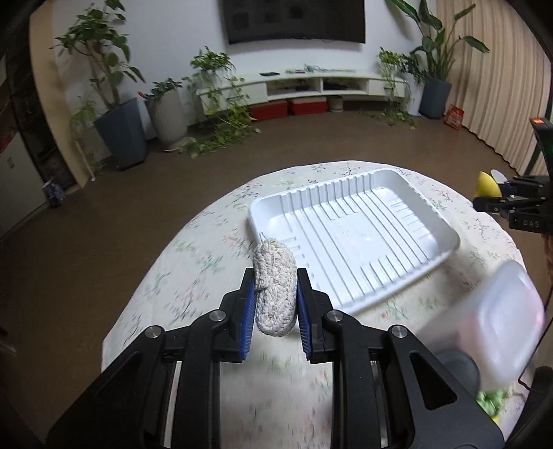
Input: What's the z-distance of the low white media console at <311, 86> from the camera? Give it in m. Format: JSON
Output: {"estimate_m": 1.64}
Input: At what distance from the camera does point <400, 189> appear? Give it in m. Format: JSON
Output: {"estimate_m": 0.33}
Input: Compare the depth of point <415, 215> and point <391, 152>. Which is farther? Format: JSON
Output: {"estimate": "point <391, 152>"}
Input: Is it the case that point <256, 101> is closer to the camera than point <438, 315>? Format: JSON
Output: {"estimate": false}
